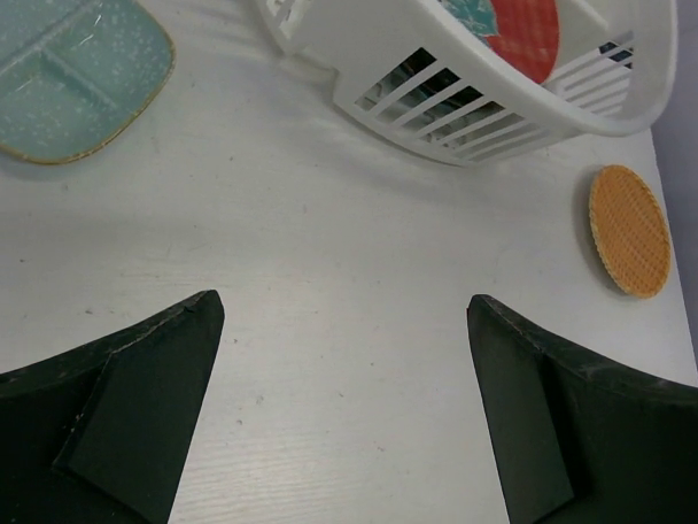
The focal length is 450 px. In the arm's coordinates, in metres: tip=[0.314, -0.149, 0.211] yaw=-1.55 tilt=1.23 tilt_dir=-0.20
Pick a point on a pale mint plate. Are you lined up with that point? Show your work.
Pale mint plate: pixel (85, 55)
Going straight down, the gripper lands at: (199, 343)
Gap right in the picture ≈ -0.098 m
Gap up in the picture ≈ 0.181 m
Picture right, in the arm's axes = (cos(yaw), sin(yaw)) = (cos(-1.55), sin(-1.55)) = (0.021, -1.000)
Picture up, in the arm's axes = (-sin(yaw), cos(yaw)) = (1.000, 0.021)
Move = gap right × picture right + gap up × picture up = -0.098 × (0.021, -1.000) + 0.181 × (1.000, 0.021) = (0.179, 0.102) m
Target = tip + move = (0.314, -0.149) + (0.179, 0.102) = (0.493, -0.047) m
Length of the move = √(0.179² + 0.102²) = 0.206 m
Lined up (within 0.02 m)? 0.206 ≥ 0.02, so no
